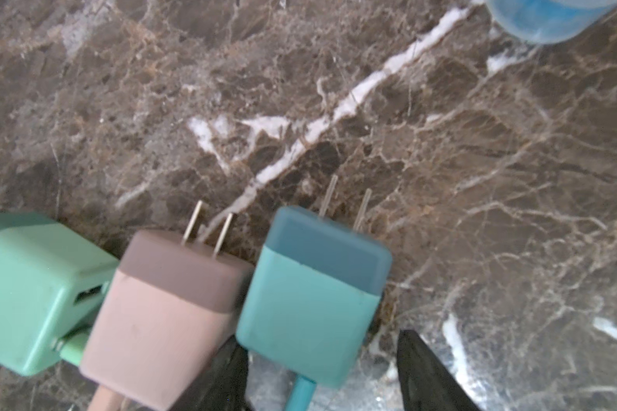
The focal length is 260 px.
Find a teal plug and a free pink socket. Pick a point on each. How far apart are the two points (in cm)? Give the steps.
Teal plug: pixel (322, 267), depth: about 8.4 cm
Free pink socket: pixel (166, 319), depth: about 8.5 cm
Offset across the image: about 5.3 cm
Depth offset = 8.5 - 8.4 = 0.1 cm
Total distance = sqrt(offset across the image^2 + depth offset^2) = sqrt(5.3^2 + 0.1^2) = 5.3 cm
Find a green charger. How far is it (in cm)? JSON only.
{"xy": [31, 275], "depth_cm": 9.1}
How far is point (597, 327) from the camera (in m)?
0.10
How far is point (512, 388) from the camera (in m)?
0.10
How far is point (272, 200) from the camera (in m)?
0.11
